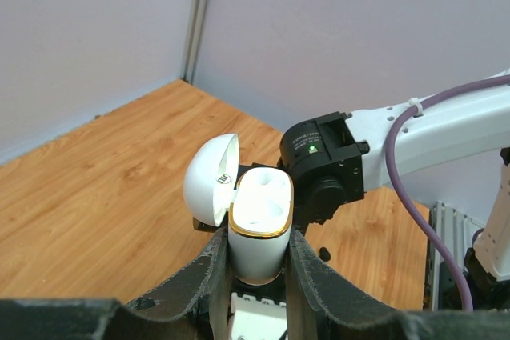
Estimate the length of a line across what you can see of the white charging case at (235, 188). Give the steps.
Real size ≈ 5.1 cm
Edges: (204, 144), (283, 255)
Size in pixels = √((283 − 204)² + (255 − 144)²) = 136 px
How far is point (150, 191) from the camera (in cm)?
59.3
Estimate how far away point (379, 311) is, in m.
0.070
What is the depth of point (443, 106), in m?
0.304
